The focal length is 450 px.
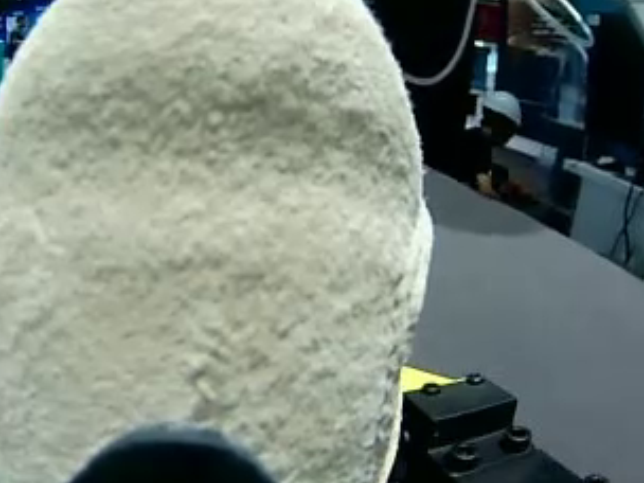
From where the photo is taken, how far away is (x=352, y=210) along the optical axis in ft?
0.188

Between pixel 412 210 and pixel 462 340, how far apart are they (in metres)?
0.158

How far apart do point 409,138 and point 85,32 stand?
0.151 feet

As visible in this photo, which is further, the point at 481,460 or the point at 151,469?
the point at 481,460

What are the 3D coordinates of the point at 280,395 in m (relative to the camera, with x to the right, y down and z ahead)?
(-0.004, 0.019, 0.052)

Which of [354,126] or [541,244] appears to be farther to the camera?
[541,244]

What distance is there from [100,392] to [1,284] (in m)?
0.018

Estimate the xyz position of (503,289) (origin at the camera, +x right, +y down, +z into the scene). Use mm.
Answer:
(113, 30, 260)

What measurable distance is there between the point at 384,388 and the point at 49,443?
1.75 inches

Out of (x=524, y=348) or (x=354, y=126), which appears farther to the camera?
(x=524, y=348)

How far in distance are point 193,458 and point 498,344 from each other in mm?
188

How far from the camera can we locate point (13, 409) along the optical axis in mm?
44

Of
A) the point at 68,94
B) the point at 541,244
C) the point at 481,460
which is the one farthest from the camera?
the point at 541,244

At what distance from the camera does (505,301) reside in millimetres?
244

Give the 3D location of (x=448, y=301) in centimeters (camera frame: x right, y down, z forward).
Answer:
(7.0, 3.3, 23.8)

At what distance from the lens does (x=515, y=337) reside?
0.209 m

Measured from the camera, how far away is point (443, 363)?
185mm

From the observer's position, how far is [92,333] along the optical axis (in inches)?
1.80

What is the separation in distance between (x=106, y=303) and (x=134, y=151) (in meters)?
0.018

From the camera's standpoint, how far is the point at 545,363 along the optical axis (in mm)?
189

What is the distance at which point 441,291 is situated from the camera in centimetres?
25.0

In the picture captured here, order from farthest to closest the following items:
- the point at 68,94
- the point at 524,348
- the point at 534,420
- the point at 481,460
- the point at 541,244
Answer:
1. the point at 541,244
2. the point at 524,348
3. the point at 534,420
4. the point at 481,460
5. the point at 68,94

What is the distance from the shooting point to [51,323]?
4.5 centimetres
